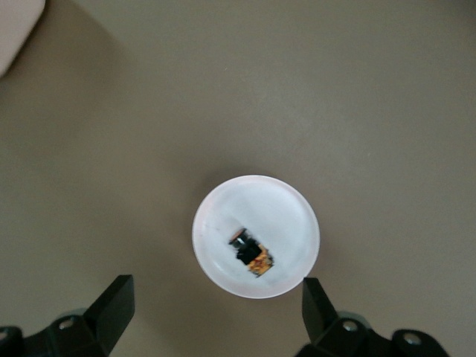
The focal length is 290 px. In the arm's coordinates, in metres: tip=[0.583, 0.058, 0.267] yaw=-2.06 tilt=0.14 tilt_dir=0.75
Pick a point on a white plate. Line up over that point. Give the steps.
White plate: at (260, 204)
Spot straight below the gripper: (253, 207)
Error right in the image ~ 0.010 m
Error up in the image ~ 0.005 m
Image right, in the arm's axes = (cos(yaw), sin(yaw)) = (cos(-2.06), sin(-2.06)) = (-0.470, -0.883)
Image up, in the arm's axes = (-sin(yaw), cos(yaw)) = (0.883, -0.470)
Move = error right * image right + error up * image up = 0.010 * (-0.470, -0.883) + 0.005 * (0.883, -0.470) = (0.000, -0.011) m
Goal = tip + move = (0.583, 0.058) + (0.000, -0.011) = (0.583, 0.047) m
Distance to move = sqrt(0.000**2 + (-0.011)**2) = 0.011 m
Lined up before moving (within 0.02 m)? 0.011 < 0.02, so yes
